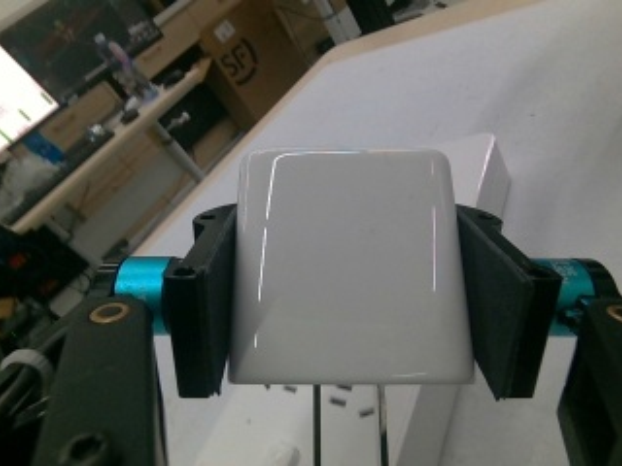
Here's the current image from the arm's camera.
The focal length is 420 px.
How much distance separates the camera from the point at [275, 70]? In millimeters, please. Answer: 2597 mm
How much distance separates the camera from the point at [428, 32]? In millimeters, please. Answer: 471 mm
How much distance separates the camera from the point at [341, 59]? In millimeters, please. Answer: 567 mm
